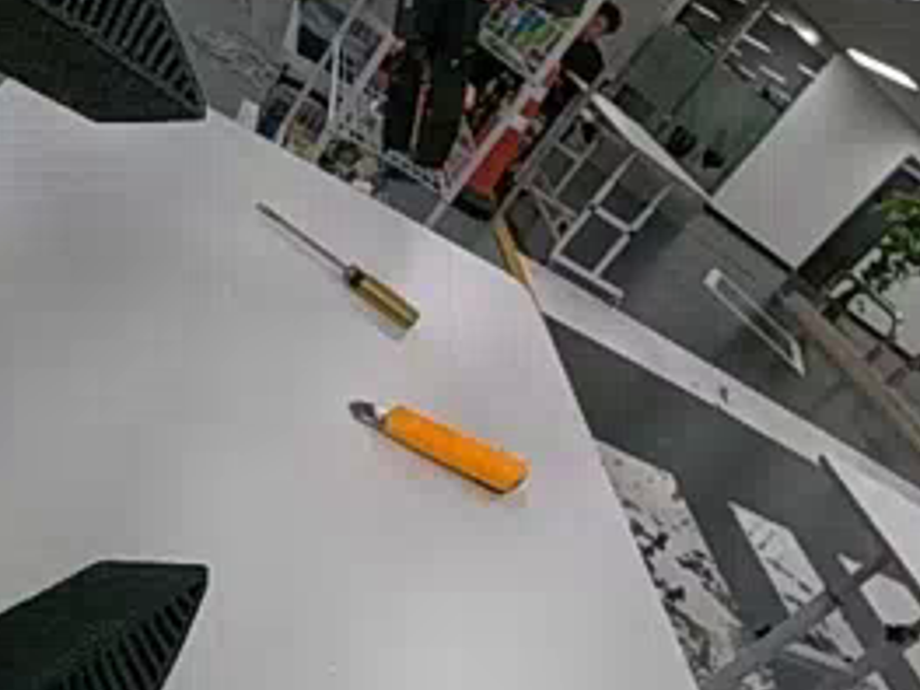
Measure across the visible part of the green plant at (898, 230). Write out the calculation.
Actual span ≈ 76.1 cm
Opposite edges: (888, 198), (912, 275)
Span in the image = √((912 − 888)² + (275 − 198)²) = 81 px
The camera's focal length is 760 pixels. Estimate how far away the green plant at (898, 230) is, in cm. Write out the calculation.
Distance from the camera = focal length × actual span ÷ span in the image = 760 × 76.1 ÷ 81 = 714.0 cm
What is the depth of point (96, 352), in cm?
44.8
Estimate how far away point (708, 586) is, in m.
2.317
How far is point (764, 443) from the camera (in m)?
3.801
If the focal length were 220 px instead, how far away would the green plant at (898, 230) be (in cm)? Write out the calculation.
Distance from the camera = focal length × actual span ÷ span in the image = 220 × 76.1 ÷ 81 = 206.7 cm
